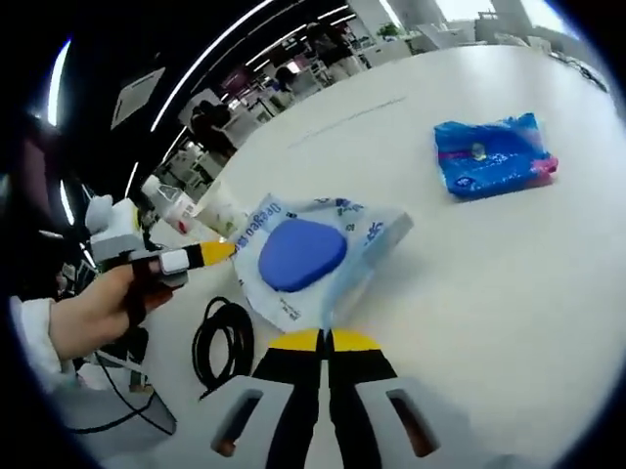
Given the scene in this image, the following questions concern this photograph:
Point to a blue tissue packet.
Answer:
[494,156]

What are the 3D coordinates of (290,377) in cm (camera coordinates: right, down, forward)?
(-1.2, 5.3, 6.5)

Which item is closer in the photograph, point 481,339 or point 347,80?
point 481,339

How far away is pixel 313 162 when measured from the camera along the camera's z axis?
1.059ft

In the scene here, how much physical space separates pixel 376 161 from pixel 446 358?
0.724 ft

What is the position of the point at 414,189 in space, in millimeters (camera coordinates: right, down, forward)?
(88, -47, 179)

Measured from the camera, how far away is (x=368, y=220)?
15.6 cm

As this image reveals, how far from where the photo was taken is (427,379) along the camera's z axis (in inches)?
3.52

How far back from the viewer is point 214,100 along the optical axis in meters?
3.957

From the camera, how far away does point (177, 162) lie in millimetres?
4160

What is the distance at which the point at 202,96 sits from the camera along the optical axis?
3.806 metres

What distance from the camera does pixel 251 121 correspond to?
2.430 m

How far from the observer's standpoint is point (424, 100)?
27.4 centimetres

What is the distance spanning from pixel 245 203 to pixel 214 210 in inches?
5.46

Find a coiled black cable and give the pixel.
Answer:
[221,342]

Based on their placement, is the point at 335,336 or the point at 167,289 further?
the point at 167,289

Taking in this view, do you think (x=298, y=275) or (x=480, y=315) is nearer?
(x=480, y=315)

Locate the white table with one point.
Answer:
[509,293]

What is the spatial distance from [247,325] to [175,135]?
20.126ft

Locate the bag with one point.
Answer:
(377, 230)

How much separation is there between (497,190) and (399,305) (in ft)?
0.424
